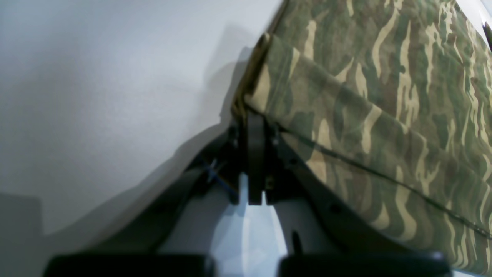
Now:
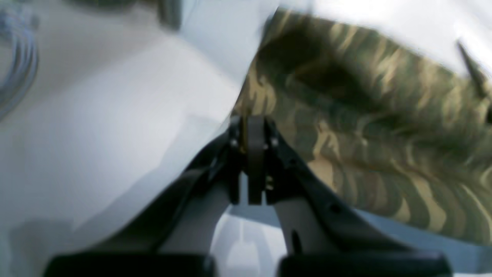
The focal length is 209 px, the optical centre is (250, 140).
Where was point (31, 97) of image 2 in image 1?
out of view
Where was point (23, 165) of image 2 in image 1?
out of view
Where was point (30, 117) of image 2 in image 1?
out of view
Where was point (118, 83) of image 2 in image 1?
out of view
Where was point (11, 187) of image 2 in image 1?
out of view
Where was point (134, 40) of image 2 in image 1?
out of view
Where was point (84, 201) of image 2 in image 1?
[20, 32]
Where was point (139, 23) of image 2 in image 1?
out of view
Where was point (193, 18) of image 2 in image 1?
out of view
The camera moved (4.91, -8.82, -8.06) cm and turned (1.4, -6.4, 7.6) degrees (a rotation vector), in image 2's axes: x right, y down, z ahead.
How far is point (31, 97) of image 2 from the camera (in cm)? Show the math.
Same point in image 1: out of view, so can't triangulate
Depth ≈ 20.0 cm
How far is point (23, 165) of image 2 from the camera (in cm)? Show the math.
Same point in image 1: out of view, so can't triangulate
Depth ≈ 18.3 cm
